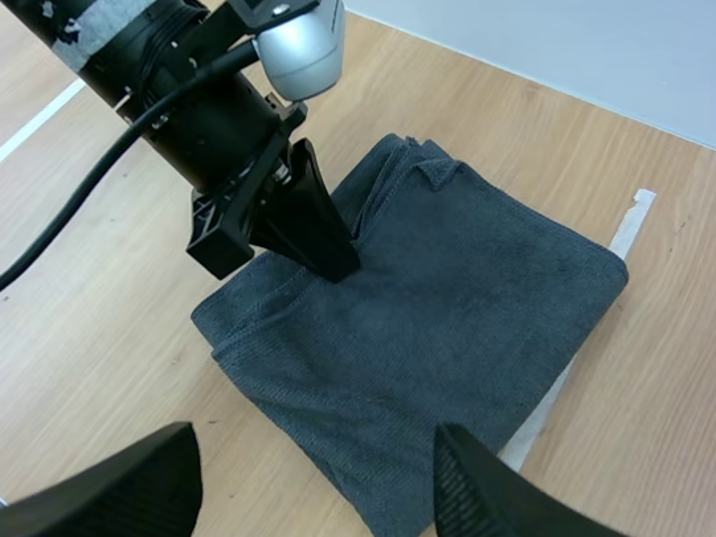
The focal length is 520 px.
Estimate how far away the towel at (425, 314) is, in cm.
31.8
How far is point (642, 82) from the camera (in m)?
0.35
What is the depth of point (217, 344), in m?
0.31
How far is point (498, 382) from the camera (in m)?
0.29
